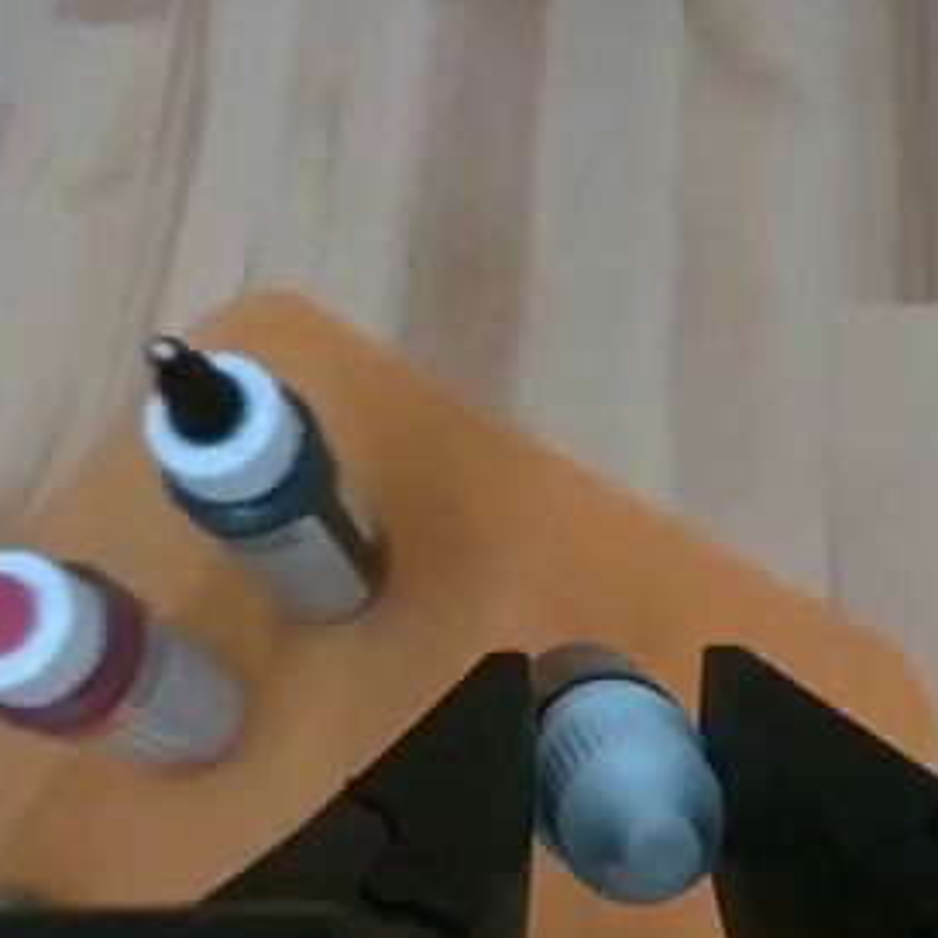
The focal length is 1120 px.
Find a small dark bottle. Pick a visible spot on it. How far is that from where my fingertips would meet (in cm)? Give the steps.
Where the fingertips would meet: at (630, 707), depth ~ 11.0 cm
Small dark bottle: at (231, 431), depth ~ 21.7 cm
Ahead = object depth - fingertip depth = 21.7 - 11.0 = 10.7 cm
Right of the fingertips ~ -6.8 cm
Down from the fingertips ~ -3.5 cm
Straight-line distance = sqrt(ahead**2 + right**2 + down**2) = sqrt(10.7**2 + (-6.8)**2 + (-3.5)**2) = 13.2 cm
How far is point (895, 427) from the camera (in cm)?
31.3
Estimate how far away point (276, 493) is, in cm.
22.8
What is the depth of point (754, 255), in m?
0.338
